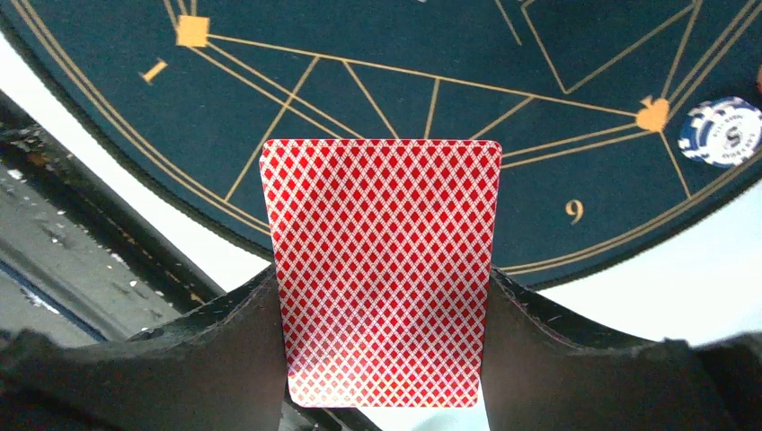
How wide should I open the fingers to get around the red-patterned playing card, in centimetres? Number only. 6.2
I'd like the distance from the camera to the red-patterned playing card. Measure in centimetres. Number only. 10.5
